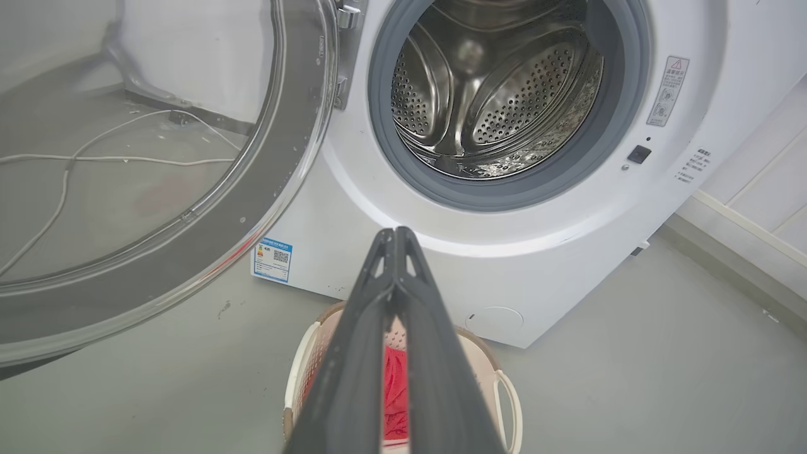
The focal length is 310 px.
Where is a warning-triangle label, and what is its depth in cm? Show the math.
Position in the image: (668, 90)
Endpoints: (656, 125), (679, 57)
Size in the image = √((679 - 656)² + (125 - 57)²) = 72 px
Real size ≈ 8.1 cm
Distance = focal length · real size / size in the image = 310 · 8.1 / 72 = 34.9 cm
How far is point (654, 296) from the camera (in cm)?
105.5
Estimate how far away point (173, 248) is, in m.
0.267
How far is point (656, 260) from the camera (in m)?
1.264
